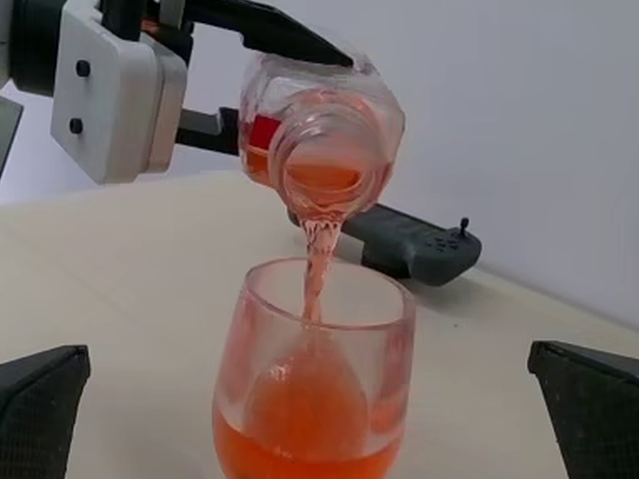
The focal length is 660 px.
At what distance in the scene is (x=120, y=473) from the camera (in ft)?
1.101

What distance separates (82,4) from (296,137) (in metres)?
0.080

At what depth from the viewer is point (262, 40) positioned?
27.1cm

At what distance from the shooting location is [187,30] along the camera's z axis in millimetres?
255

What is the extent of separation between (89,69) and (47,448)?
156 mm

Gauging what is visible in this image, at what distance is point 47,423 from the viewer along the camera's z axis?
3.11 inches

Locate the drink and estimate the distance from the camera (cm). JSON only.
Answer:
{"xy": [306, 469], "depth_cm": 19.9}

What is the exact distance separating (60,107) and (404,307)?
0.135 meters

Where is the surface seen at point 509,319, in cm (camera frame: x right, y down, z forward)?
(17.3, 7.5, 61.8)

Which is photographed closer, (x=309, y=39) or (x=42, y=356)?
(x=42, y=356)

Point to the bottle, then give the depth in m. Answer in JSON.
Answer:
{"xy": [319, 127], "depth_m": 0.221}

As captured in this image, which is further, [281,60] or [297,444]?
[281,60]

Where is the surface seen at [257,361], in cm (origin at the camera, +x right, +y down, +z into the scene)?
(-1.9, 3.9, 20.4)

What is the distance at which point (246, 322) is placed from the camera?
0.687 feet

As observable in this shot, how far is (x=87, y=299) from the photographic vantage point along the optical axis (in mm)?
516

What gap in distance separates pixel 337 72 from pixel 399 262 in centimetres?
39.5

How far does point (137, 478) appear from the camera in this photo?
13.19 inches

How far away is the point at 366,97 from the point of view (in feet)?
0.764

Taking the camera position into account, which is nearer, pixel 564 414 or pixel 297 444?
pixel 564 414
